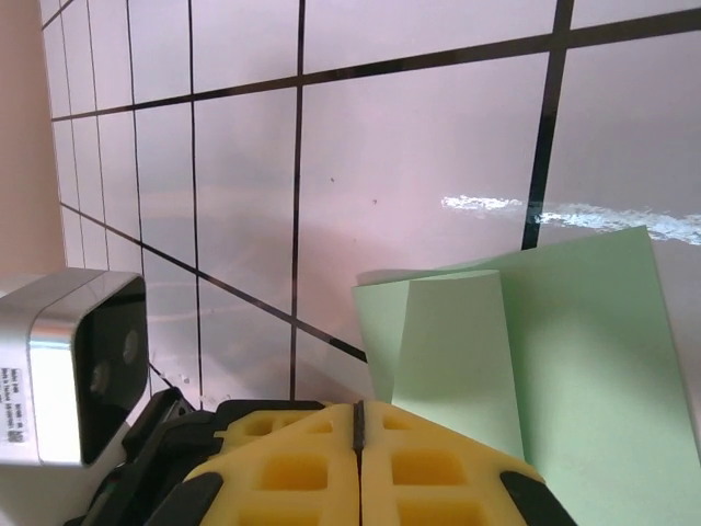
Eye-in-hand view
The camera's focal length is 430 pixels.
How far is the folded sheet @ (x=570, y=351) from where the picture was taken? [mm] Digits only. 106
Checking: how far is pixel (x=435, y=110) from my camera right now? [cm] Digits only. 12.5
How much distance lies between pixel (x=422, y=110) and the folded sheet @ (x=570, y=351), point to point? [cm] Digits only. 7.8
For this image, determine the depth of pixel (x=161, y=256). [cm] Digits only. 30.3
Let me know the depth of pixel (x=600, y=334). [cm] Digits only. 10.0
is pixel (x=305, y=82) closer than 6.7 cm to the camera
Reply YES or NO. NO
